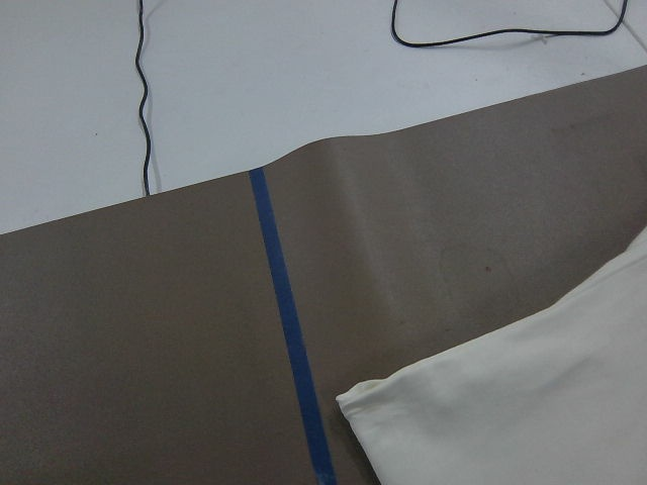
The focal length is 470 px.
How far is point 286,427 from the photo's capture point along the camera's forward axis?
25.0cm

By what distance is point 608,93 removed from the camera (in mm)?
328

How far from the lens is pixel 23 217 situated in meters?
0.462

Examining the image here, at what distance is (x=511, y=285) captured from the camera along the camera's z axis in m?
0.273

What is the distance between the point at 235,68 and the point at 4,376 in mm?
383

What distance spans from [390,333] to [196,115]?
1.136 ft

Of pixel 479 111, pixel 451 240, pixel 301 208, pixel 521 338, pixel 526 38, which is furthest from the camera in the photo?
pixel 526 38

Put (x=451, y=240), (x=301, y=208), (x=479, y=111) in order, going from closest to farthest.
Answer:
(x=451, y=240) → (x=301, y=208) → (x=479, y=111)

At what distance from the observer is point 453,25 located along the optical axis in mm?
525

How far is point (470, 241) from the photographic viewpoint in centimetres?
28.8

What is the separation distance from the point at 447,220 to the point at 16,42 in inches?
23.61

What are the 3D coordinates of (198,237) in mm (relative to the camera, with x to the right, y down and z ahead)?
(-82, -5, 309)

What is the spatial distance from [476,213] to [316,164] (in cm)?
11.0

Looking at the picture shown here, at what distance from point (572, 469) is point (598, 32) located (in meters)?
0.463

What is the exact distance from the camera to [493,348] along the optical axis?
25.7cm

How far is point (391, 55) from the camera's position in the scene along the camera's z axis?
514 mm

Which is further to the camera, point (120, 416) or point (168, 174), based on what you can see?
point (168, 174)

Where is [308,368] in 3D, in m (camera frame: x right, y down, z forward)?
(-0.008, 0.069, 0.263)

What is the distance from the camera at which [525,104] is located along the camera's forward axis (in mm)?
331

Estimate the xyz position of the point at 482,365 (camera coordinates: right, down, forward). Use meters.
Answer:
(0.085, 0.065, 0.253)

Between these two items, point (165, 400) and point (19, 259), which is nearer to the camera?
point (165, 400)

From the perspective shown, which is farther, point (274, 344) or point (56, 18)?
point (56, 18)

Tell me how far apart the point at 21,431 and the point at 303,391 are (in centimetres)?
16.1
